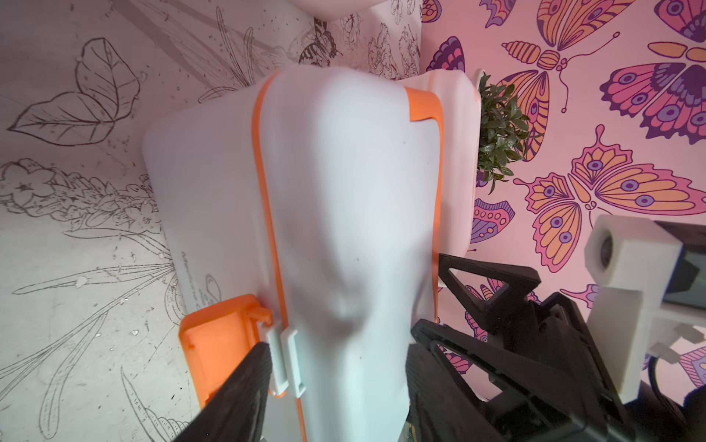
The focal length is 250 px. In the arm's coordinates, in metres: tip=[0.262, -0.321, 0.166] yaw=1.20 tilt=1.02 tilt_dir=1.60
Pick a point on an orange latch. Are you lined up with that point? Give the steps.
Orange latch: at (213, 336)
Going straight down, the gripper lands at: (328, 350)
Error right in the image ≈ -0.025 m
Error up in the image ≈ 0.005 m
Image right, in the arm's axes = (cos(yaw), sin(yaw)) = (cos(1.20), sin(1.20)) = (0.362, 0.932)
Image up, in the arm's axes = (-sin(yaw), cos(yaw)) = (-0.932, 0.362)
Move = error right · image right + error up · image up = -0.025 · (0.362, 0.932) + 0.005 · (-0.932, 0.362) = (-0.014, -0.021) m
New position = tip + move = (0.262, -0.321) + (-0.014, -0.021) = (0.248, -0.342) m
Distance to move = √((-0.014)² + (-0.021)²) = 0.025 m
Lined up (within 0.02 m)? 0.025 ≥ 0.02, so no
